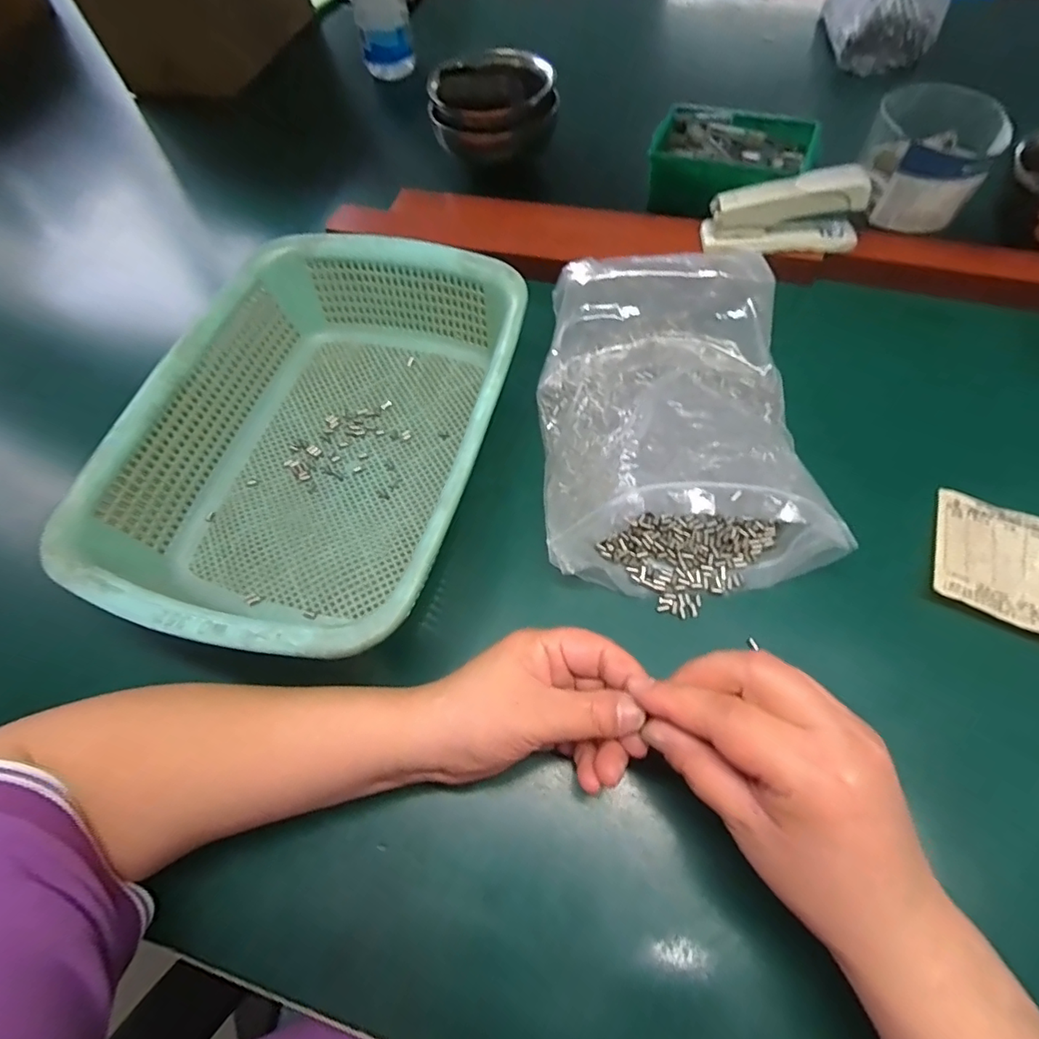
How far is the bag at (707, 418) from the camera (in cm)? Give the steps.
Edge pixels: (690, 254), (690, 618)
True size ≈ 24.2 cm
Apparent size = 618 − 254 = 364 px
Focal length ≈ 520 px
Depth = focal length × true size ÷ apparent size = 520 × 24.2 ÷ 364 = 34.6 cm
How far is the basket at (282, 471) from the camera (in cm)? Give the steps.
Edge pixels: (368, 234), (199, 643)
True size ≈ 29.2 cm
Apparent size = √((368 − 199)² + (643 − 234)²) = 443 px
Depth = focal length × true size ÷ apparent size = 520 × 29.2 ÷ 443 = 34.3 cm
